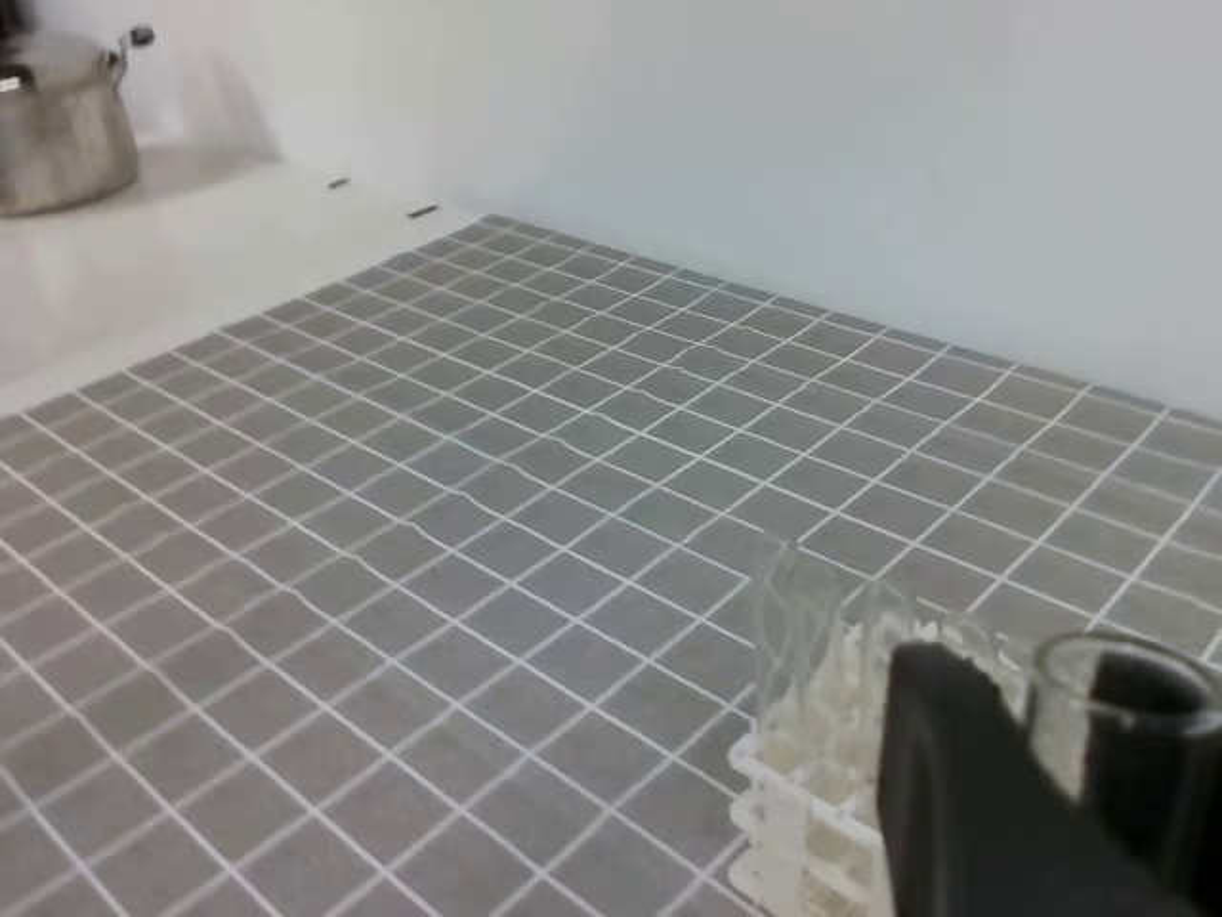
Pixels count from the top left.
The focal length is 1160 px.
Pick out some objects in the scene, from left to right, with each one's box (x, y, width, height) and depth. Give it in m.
1. metal pot: [0, 27, 155, 189]; 1.176 m
2. white dish rack: [729, 586, 294, 331]; 0.386 m

